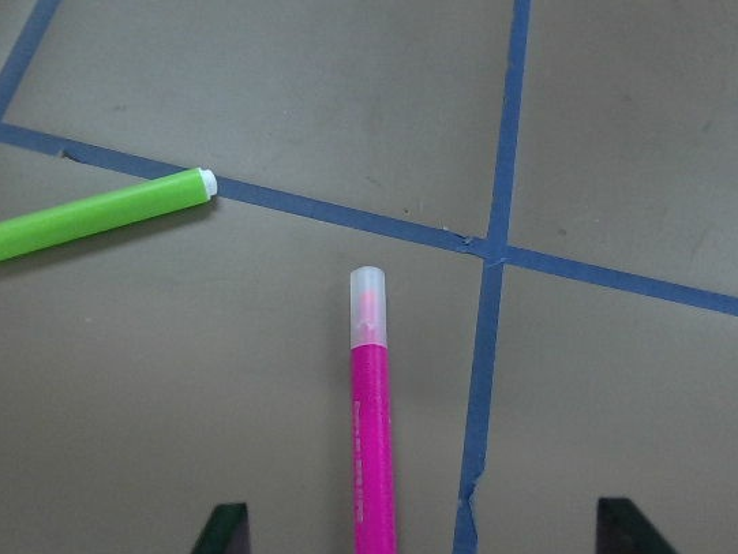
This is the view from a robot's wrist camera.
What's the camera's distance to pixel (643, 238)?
32.2 centimetres
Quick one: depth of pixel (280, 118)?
31.6 centimetres
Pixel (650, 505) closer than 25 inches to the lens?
yes
